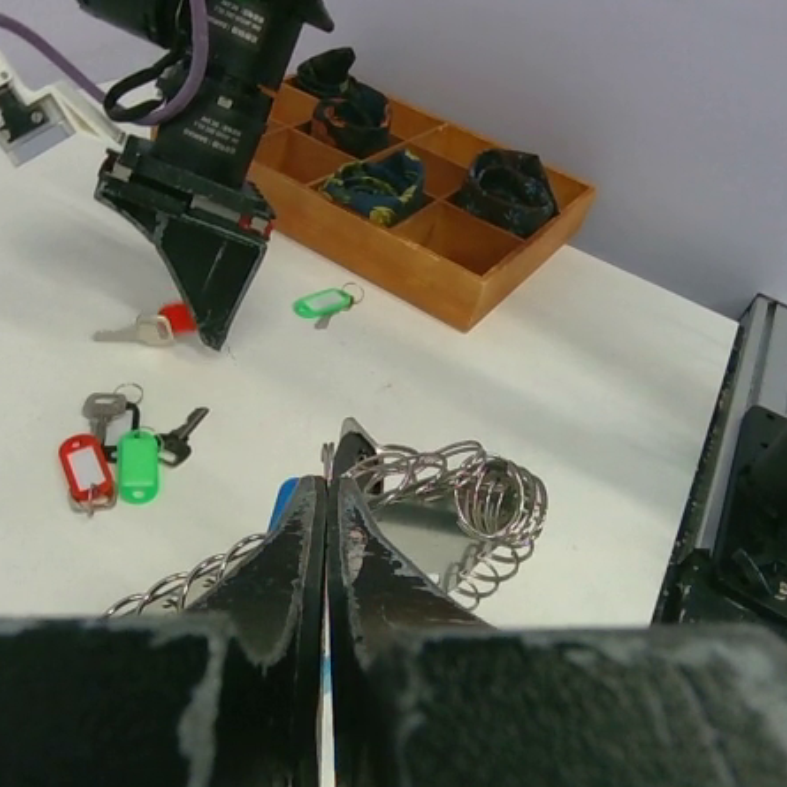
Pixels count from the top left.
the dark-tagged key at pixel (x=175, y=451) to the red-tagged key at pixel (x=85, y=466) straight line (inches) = 2
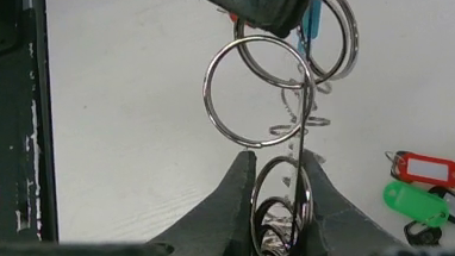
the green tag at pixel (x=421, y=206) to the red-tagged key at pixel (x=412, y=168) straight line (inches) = 1
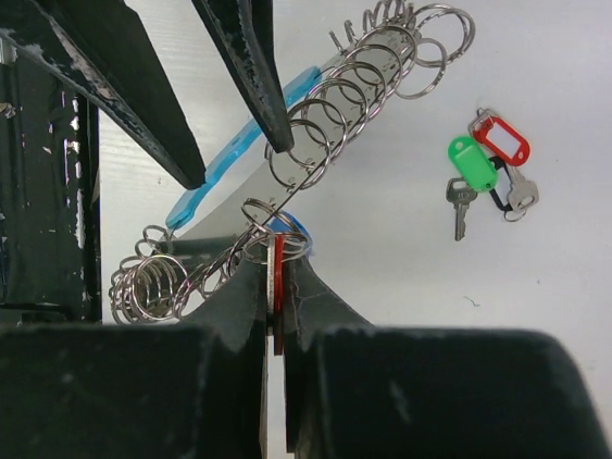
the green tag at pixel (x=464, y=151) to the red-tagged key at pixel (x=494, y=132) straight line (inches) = 1
